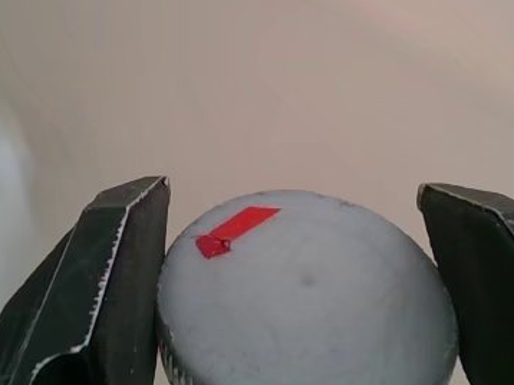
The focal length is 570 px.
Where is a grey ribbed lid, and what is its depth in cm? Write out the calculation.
Pixel: (312, 332)
Edge pixels: (160, 326), (455, 326)
Size in pixels = 455 - 160 = 295 px
Actual size: about 4.3 cm
Depth = focal length * actual size / size in pixels = 570 * 4.3 / 295 = 8.3 cm
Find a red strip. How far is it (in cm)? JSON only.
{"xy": [213, 244], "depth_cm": 8.9}
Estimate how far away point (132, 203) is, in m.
0.081
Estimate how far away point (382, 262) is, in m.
0.088
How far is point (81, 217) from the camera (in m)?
0.076
